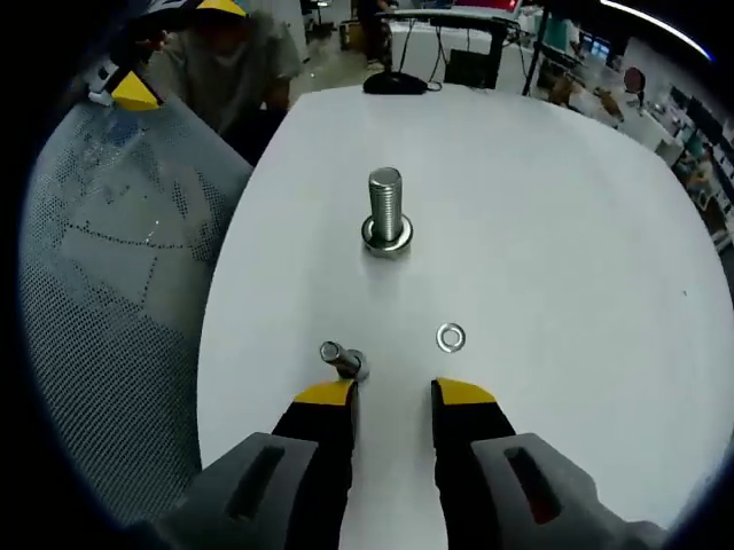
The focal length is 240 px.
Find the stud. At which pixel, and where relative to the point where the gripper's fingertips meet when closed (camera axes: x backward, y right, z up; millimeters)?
[387, 213], offset (-25, -8, 94)

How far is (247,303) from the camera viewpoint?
0.578 feet

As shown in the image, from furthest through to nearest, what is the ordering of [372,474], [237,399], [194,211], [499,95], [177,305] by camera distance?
[499,95] > [194,211] > [177,305] > [237,399] > [372,474]

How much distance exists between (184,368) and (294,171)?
247 mm

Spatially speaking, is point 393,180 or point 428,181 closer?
point 393,180

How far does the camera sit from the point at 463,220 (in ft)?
0.679

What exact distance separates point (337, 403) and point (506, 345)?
0.418 ft

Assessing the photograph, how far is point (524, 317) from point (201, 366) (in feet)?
0.873

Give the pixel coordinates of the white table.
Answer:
(574, 229)

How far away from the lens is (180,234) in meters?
0.187

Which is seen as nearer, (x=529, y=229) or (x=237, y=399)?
(x=237, y=399)

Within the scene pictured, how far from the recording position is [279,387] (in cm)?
14.6

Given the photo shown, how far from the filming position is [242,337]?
0.163 m

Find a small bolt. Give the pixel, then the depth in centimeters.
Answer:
(341, 359), 9.6 centimeters

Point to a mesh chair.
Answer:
(109, 309)

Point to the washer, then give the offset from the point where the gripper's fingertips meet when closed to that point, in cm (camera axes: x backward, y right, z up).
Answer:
(451, 337), offset (-3.2, 3.6, 1.1)

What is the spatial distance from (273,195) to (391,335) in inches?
7.53

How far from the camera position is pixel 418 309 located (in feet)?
0.559

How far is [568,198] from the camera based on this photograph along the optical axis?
0.224 m

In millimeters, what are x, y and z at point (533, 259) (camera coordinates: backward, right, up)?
(-186, 135, 12)

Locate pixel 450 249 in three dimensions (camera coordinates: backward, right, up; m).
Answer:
(-0.193, 0.055, 0.020)

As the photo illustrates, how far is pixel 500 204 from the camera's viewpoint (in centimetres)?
21.7
